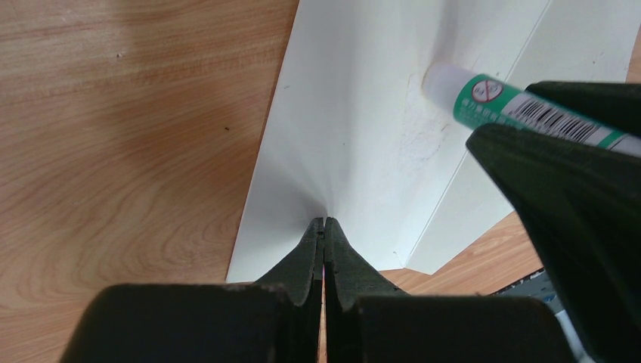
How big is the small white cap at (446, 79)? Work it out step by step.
Actual size ~ 1.6 cm
Edge pixels: (432, 102), (455, 66)
Size in the image = sqrt((455 - 432)**2 + (102 - 66)**2) = 43 px
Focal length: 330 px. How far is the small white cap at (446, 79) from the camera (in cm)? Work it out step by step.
Distance from the camera = focal length * actual size / size in the image = 330 * 1.6 / 43 = 12.3 cm
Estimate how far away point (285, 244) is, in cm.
15.1
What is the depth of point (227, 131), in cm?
11.2
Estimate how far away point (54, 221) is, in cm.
10.3
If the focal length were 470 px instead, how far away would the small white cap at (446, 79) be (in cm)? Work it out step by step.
Distance from the camera = focal length * actual size / size in the image = 470 * 1.6 / 43 = 17.5 cm
